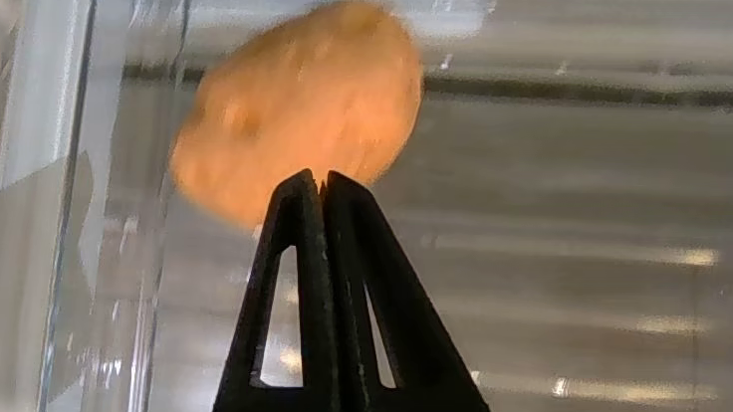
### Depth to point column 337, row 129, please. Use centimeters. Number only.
18.7

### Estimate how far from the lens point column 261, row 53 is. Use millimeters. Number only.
190

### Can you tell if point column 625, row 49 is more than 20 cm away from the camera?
Yep.

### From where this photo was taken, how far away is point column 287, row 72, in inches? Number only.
7.3

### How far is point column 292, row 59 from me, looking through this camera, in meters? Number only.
0.187

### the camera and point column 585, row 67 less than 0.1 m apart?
Nope.

